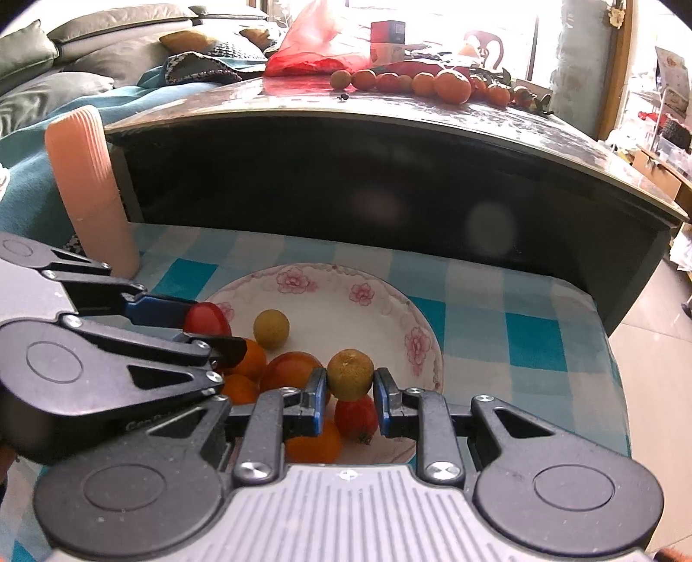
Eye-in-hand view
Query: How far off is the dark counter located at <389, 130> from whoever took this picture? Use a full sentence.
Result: In camera coordinates, the dark counter located at <389, 130> has a depth of 223 mm.
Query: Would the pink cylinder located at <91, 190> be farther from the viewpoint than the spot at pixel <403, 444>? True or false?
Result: True.
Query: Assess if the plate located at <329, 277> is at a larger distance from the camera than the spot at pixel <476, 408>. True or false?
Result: True.
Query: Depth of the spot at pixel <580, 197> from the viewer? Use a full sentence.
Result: In this image, the depth of the spot at pixel <580, 197> is roughly 217 mm.
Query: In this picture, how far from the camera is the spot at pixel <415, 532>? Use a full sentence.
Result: The depth of the spot at pixel <415, 532> is 41 mm.
